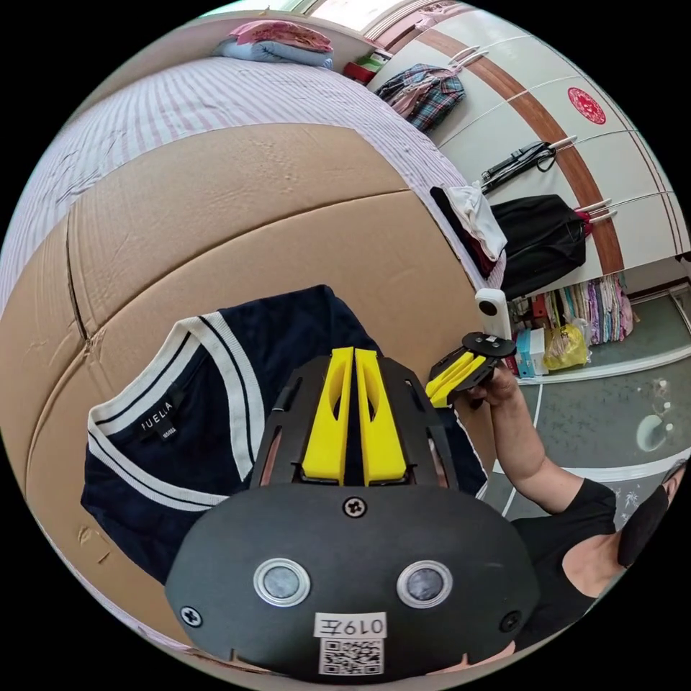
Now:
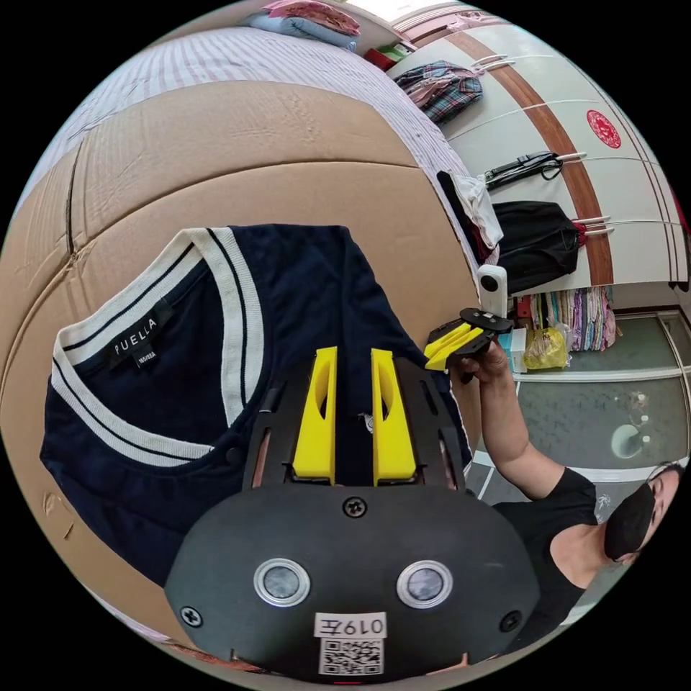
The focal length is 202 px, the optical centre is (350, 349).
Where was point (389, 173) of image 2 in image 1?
[377, 206]
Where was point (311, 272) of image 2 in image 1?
[301, 339]
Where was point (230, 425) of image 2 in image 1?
[243, 479]
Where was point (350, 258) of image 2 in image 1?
[336, 319]
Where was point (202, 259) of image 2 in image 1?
[200, 345]
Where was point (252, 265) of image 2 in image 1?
[245, 344]
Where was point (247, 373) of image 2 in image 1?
[252, 438]
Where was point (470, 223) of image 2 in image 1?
[469, 237]
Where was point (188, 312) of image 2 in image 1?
[197, 392]
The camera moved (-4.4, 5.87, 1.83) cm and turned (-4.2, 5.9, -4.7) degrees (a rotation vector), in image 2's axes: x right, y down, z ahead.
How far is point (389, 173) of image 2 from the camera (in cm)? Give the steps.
In image 1: (377, 206)
Lens distortion: too large to triangulate
Estimated depth ≈ 38.1 cm
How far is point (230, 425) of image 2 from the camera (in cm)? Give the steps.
In image 1: (243, 479)
Lens distortion: too large to triangulate
Estimated depth ≈ 18.0 cm
